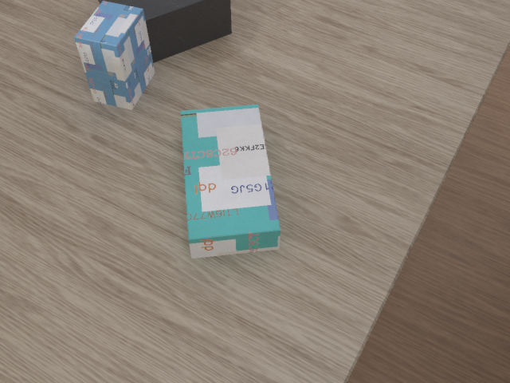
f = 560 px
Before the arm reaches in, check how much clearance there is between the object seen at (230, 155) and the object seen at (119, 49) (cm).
6.7
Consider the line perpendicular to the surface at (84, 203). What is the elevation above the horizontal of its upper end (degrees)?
90
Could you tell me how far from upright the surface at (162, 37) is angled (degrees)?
0
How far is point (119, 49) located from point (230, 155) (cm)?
15.1
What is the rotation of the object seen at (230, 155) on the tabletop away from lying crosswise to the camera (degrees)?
83
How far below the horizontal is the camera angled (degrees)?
53
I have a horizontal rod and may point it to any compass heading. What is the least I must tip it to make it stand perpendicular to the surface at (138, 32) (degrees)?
0
